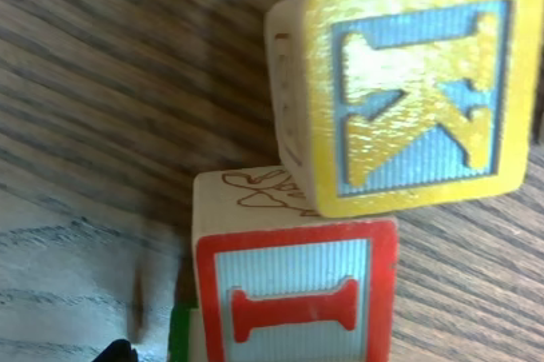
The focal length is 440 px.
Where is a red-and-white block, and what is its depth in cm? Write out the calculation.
Location: (296, 269)
Edge pixels: (198, 286), (395, 268)
Span in the image = √((395 − 198)² + (286 − 268)²) = 198 px
Real span ≈ 3.0 cm
Distance from the camera = focal length × real span ÷ span in the image = 440 × 3.0 ÷ 198 = 6.7 cm
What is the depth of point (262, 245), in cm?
6.3
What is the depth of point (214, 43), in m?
0.080
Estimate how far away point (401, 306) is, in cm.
10.3
